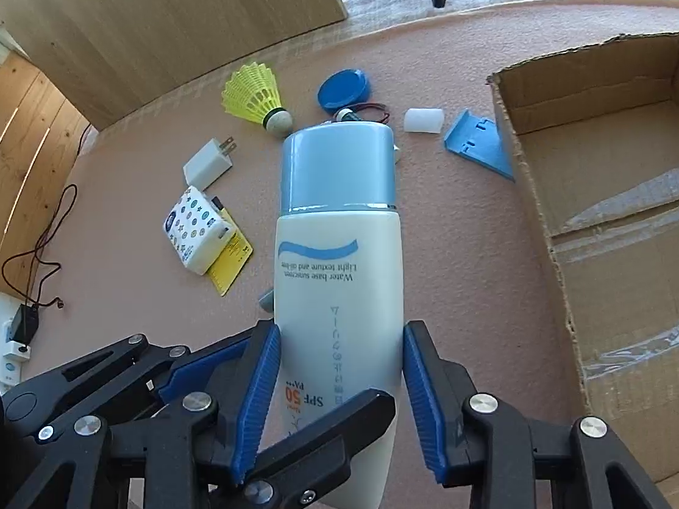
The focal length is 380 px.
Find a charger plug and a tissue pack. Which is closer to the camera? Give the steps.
Charger plug: pixel (209, 163), depth ≈ 35.8 cm
Tissue pack: pixel (196, 238), depth ≈ 31.1 cm
Compare the depths: 31.1 < 35.8
Closer: tissue pack
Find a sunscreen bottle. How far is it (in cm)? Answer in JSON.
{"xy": [341, 275], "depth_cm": 11.1}
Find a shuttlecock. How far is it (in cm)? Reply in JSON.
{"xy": [256, 95], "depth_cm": 34.0}
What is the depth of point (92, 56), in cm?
47.1
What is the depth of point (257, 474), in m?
0.072
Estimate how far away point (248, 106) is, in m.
0.346
